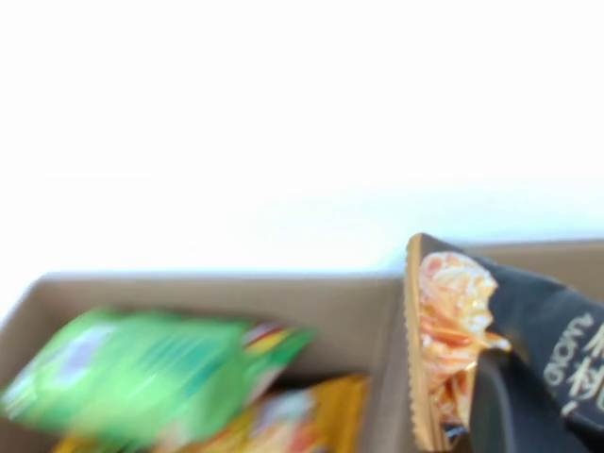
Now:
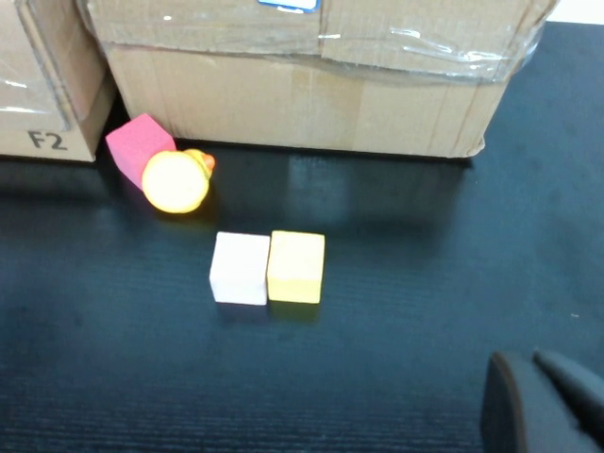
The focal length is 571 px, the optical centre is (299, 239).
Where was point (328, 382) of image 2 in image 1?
out of view
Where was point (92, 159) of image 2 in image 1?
out of view
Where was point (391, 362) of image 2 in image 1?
out of view
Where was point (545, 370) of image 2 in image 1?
on the gripper
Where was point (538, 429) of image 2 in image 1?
on the gripper
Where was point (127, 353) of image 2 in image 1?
out of view
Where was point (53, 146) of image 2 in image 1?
out of view
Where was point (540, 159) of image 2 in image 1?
out of view
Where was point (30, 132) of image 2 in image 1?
out of view
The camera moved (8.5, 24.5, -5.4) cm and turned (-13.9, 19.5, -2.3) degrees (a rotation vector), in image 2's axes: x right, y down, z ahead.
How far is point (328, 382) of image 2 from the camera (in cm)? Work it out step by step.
Match in image 1: out of view, so can't triangulate
Estimated depth ≈ 37.4 cm
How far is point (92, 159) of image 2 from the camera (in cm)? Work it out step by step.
Match in image 1: out of view, so can't triangulate
Estimated depth ≈ 46.5 cm
